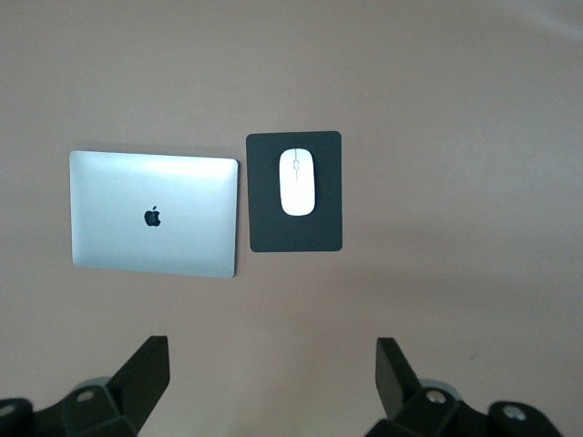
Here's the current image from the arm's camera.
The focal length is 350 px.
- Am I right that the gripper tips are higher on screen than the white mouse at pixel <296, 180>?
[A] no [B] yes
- A
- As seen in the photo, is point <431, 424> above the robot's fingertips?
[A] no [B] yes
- A
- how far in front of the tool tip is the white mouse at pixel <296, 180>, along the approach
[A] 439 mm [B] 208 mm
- A
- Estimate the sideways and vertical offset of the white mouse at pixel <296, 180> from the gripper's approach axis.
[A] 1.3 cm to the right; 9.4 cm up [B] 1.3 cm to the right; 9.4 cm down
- A
